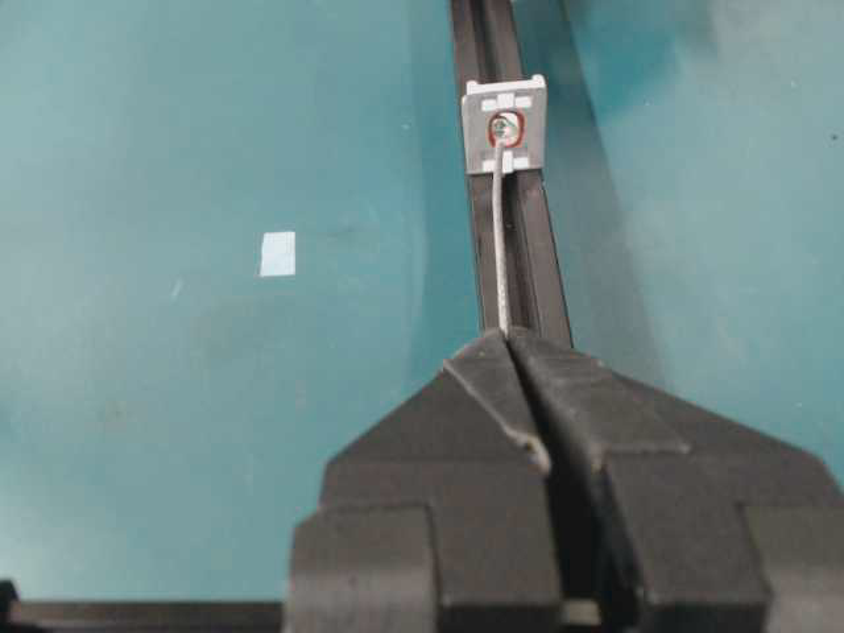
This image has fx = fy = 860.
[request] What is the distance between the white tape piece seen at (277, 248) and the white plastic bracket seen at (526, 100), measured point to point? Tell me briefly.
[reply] Approximately 3.9 inches.
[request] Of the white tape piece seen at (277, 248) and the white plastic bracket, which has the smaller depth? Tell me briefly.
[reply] The white plastic bracket, by the look of it.
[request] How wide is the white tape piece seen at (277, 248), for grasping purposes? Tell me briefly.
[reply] roughly 0.4 inches
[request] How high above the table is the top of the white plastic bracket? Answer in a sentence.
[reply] Its top is 2.6 inches up.
